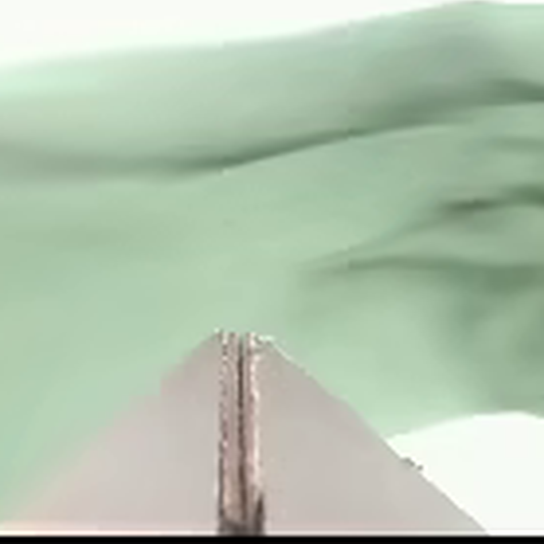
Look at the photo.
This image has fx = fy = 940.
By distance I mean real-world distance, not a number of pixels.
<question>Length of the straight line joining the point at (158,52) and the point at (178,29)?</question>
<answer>Approximately 0.9 cm.</answer>
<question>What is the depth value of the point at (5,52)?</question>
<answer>Approximately 26.3 cm.</answer>
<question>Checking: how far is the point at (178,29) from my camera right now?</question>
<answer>Approximately 28.1 cm.</answer>
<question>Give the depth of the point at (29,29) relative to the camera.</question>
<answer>Approximately 26.3 cm.</answer>
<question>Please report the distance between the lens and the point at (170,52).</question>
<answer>Approximately 28.2 cm.</answer>
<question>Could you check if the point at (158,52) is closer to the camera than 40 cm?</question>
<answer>Yes.</answer>
